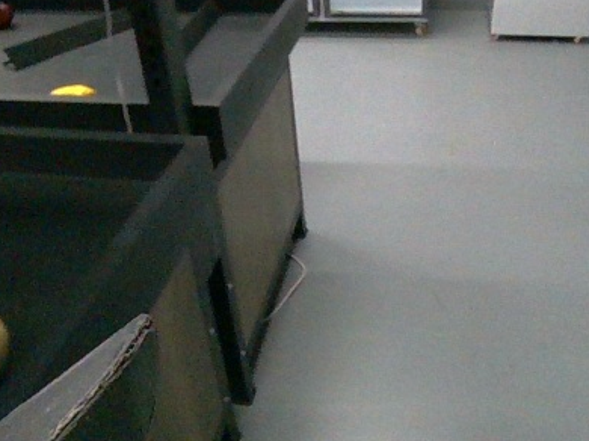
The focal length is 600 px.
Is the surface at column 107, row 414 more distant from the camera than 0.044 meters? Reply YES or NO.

YES.

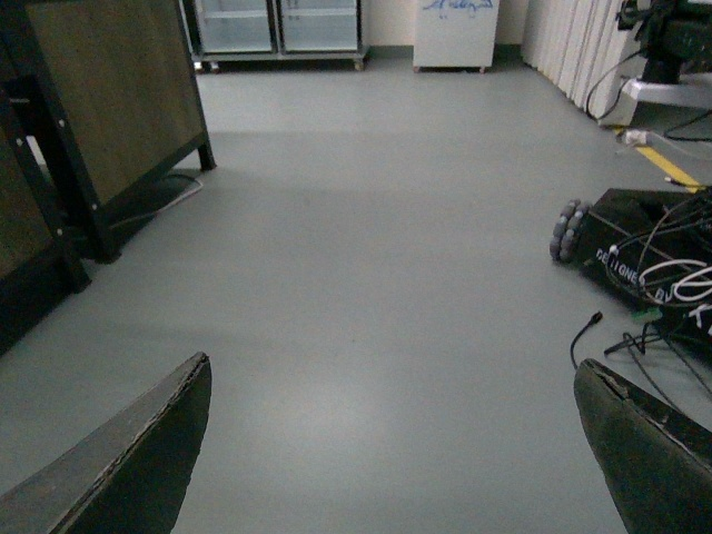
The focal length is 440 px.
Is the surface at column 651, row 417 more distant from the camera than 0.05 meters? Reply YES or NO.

YES.

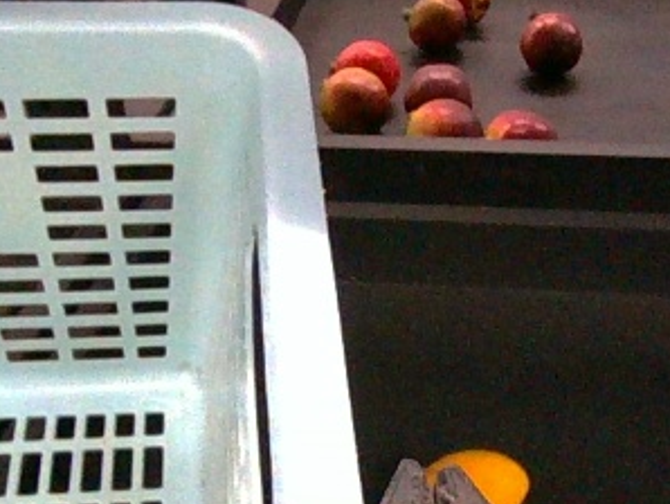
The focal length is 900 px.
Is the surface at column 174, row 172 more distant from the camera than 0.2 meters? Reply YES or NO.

YES.

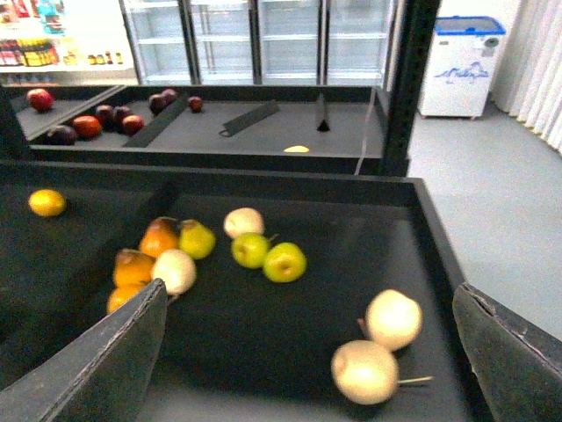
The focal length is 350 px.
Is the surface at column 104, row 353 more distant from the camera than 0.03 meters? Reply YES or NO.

YES.

